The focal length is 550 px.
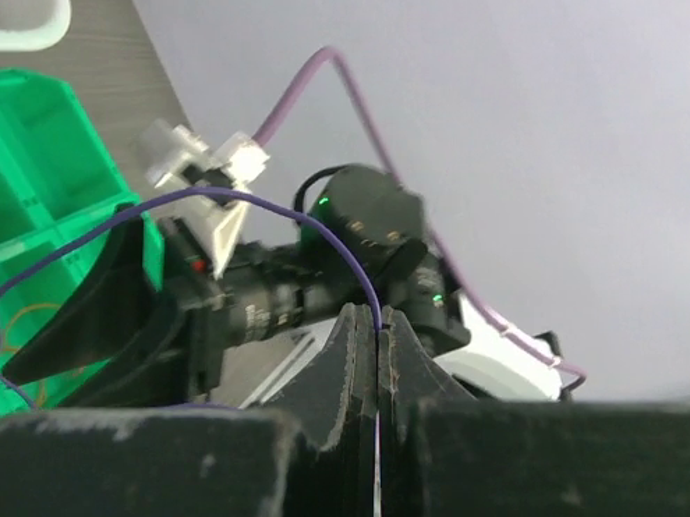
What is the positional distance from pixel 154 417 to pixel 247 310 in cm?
29.1

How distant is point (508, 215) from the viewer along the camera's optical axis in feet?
2.709

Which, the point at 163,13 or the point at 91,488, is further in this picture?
the point at 163,13

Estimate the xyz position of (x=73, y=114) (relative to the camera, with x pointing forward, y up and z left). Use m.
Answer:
(0.612, 0.157, 0.296)

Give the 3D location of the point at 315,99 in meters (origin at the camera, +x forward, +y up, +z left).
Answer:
(0.871, 0.254, 0.046)

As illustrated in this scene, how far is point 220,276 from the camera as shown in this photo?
299 millimetres

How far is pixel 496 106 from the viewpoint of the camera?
78.4 centimetres

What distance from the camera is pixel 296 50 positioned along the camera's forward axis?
85.8cm

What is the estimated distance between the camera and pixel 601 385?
85.4 cm

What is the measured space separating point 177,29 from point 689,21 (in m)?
0.768

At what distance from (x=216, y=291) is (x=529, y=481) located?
0.262 meters

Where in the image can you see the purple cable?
(119, 215)

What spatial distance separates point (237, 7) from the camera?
2.851ft

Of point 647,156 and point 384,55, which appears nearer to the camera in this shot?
point 647,156

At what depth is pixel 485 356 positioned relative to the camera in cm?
42.6

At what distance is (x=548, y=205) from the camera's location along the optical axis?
800mm

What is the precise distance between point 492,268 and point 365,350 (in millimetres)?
789

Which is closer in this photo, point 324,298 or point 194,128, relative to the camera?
point 324,298
